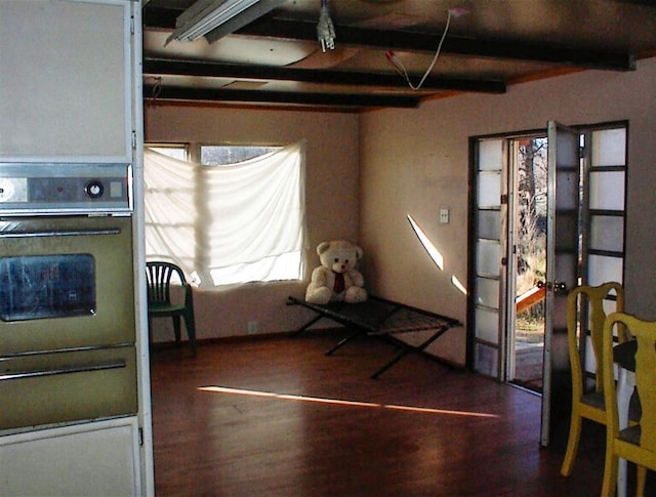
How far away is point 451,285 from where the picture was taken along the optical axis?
5.79 m

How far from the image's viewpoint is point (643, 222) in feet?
13.3

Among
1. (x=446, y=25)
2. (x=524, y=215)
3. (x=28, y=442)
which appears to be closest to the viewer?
(x=28, y=442)

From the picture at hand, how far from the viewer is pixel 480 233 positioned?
5.57m

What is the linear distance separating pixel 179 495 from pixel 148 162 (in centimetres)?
349

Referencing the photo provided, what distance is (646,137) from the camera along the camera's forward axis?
13.3 feet

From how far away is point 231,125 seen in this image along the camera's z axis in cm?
653

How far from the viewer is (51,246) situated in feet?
7.44

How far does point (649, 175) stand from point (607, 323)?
1.58 m

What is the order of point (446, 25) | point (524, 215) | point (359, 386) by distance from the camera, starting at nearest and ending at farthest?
1. point (446, 25)
2. point (359, 386)
3. point (524, 215)

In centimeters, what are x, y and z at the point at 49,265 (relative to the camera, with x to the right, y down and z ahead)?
(-90, 6, 229)

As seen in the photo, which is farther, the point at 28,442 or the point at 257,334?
the point at 257,334

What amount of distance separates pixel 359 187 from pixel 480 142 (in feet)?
6.05

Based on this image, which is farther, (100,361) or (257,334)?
(257,334)

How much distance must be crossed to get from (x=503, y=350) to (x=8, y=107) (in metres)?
4.04

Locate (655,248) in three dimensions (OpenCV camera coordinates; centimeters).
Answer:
(185, 0, 400)

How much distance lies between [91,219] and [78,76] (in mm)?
464

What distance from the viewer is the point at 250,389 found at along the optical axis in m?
5.10

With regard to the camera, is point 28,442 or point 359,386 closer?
point 28,442

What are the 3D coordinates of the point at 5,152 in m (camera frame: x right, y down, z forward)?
(-1.01, -0.30, 2.22)

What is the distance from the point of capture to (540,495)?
337 cm

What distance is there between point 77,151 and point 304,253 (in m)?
4.60

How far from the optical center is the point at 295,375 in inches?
215
